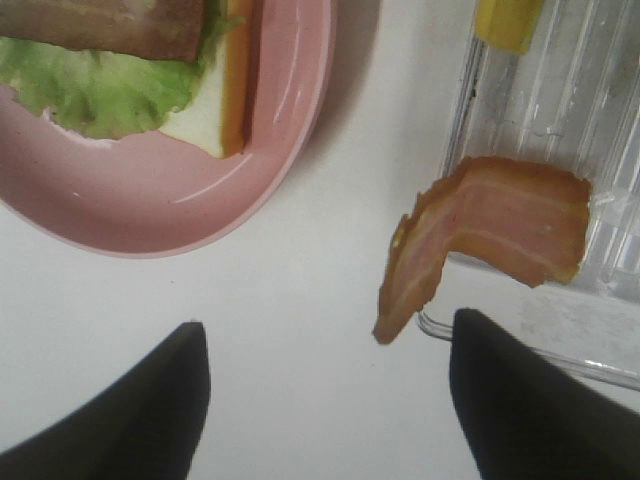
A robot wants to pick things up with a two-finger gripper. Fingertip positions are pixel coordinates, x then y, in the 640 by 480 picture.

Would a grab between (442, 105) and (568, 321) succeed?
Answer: No

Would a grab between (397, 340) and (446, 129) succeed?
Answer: Yes

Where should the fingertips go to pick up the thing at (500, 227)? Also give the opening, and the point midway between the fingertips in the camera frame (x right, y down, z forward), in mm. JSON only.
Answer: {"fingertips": [[429, 320], [433, 158]], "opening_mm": 55, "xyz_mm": [36, 7, 160]}

